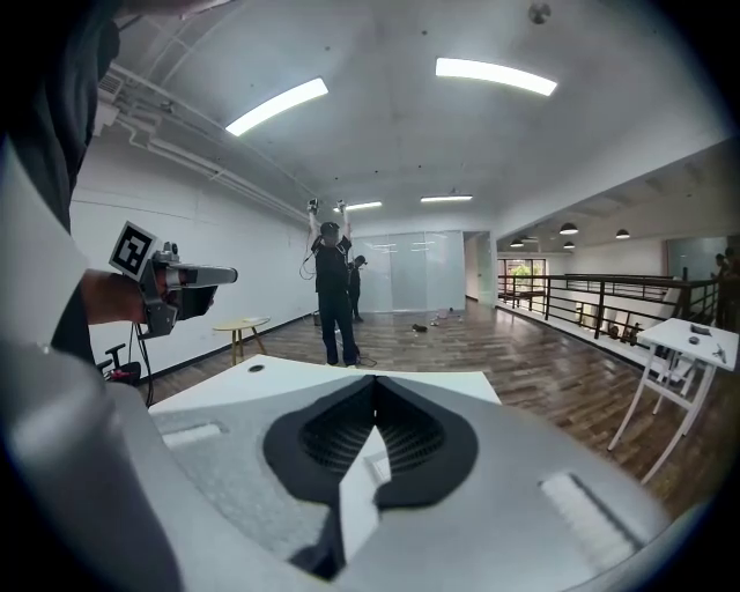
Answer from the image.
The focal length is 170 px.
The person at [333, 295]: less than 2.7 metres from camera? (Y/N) Y
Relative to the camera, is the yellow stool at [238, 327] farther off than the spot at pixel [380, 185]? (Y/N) N
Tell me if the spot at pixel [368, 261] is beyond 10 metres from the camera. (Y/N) N
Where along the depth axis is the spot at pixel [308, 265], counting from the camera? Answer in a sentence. It's about 4.56 metres away.
